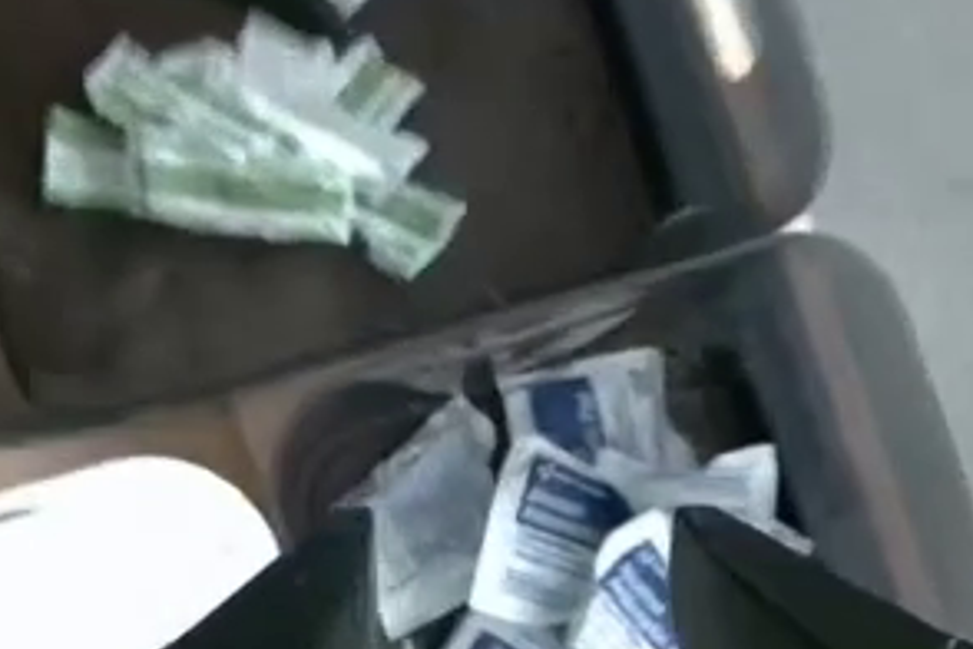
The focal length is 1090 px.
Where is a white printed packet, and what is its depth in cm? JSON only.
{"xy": [428, 488], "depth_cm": 27.8}
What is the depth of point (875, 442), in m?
0.251
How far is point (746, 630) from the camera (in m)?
0.087
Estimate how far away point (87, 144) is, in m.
0.275
